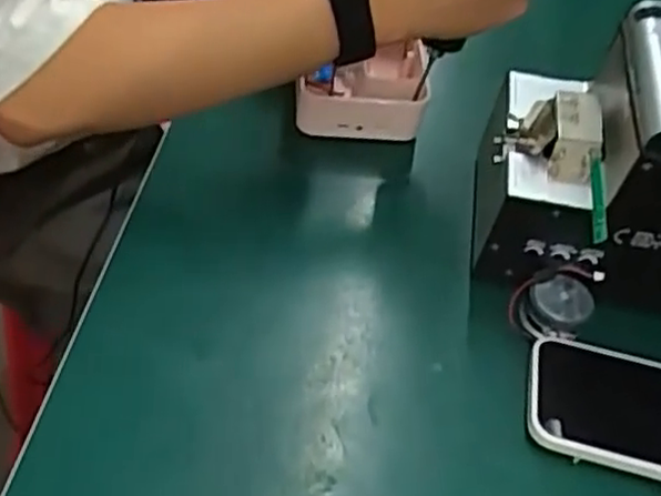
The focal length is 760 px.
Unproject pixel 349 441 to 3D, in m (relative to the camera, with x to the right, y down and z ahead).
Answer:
(0.008, 0.112, 0.448)

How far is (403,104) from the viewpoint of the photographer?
0.579m

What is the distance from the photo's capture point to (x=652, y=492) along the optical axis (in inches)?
17.62

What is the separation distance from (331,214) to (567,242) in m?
0.165

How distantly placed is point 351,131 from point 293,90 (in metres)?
0.056

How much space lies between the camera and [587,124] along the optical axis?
0.494 m

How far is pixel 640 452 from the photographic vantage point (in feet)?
1.473

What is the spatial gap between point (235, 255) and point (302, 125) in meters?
0.117

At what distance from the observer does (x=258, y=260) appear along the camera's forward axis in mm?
556

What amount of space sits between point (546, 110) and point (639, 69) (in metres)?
0.059

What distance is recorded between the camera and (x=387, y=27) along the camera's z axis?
1.596ft

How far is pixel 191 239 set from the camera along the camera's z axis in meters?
0.555

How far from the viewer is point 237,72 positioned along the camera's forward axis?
0.462 meters

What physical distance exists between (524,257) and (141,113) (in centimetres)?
26.0

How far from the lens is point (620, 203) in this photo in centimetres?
46.4

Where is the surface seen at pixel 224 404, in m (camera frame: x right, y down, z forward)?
(-0.068, 0.097, 0.468)

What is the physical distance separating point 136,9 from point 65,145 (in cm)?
28.1

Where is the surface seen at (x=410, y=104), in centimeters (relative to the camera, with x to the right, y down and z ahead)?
(5.5, -10.6, 57.7)

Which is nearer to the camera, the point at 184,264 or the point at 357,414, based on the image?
the point at 357,414

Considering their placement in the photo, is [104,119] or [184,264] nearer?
[104,119]
